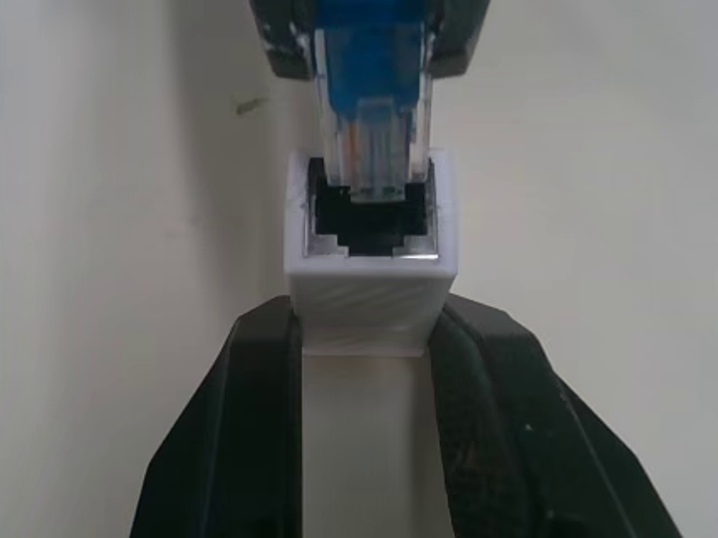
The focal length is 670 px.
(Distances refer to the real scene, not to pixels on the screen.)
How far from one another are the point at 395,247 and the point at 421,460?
35mm

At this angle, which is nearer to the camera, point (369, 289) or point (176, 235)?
point (369, 289)

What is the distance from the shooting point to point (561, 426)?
6.7 cm

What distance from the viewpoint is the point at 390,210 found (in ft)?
0.263

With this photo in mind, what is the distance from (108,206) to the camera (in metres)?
0.117

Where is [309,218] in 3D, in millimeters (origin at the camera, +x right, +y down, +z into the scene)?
(-6, -6, 79)

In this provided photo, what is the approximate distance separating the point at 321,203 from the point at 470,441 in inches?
1.27

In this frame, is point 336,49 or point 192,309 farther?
point 192,309

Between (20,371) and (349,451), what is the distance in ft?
0.178

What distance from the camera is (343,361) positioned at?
101 mm

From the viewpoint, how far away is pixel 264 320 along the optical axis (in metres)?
0.085

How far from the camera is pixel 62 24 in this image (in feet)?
0.452

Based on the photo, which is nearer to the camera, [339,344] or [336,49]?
[336,49]

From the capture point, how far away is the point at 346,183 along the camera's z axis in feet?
0.255

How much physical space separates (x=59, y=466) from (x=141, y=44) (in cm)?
8.6

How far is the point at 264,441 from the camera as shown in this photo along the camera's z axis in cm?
6.6

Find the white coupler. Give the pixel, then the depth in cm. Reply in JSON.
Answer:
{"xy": [368, 253], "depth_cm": 7.9}

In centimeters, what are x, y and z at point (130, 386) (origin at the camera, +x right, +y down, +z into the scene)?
(-3.6, 1.9, 10.2)
